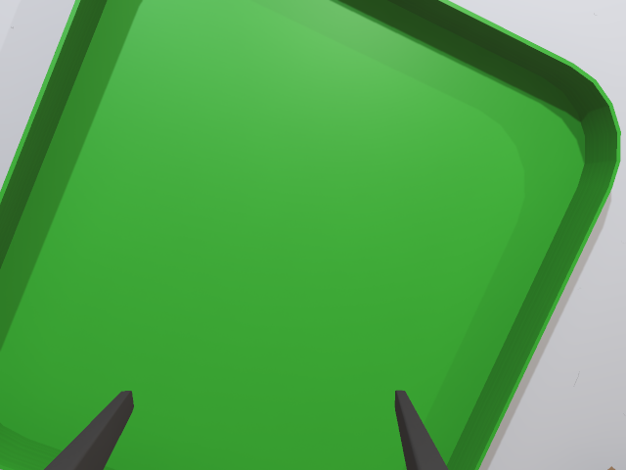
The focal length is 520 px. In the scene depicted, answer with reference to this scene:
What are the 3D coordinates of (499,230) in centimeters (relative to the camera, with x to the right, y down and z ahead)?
(10.3, -0.2, 28.5)

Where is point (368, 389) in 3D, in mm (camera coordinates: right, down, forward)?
(31, 86, 288)

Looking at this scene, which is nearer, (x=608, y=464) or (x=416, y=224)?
(x=416, y=224)

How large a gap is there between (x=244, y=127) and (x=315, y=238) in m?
0.069

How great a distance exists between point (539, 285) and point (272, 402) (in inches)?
6.30

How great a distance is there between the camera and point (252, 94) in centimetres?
26.7

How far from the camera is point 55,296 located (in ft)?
0.883

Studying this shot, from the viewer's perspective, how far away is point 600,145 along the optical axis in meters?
0.271

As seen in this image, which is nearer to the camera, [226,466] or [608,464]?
[226,466]

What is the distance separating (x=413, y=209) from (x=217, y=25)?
0.139 meters

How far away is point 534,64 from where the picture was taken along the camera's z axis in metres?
0.266

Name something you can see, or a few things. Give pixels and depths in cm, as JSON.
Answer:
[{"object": "tray", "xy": [290, 230], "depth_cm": 27.5}]

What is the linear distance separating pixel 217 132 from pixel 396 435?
19.4 cm

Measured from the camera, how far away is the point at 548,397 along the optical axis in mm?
301

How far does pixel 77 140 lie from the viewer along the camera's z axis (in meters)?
0.262

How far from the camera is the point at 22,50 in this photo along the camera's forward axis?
258 millimetres

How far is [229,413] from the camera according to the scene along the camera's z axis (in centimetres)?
28.3

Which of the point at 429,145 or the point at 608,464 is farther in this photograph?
the point at 608,464
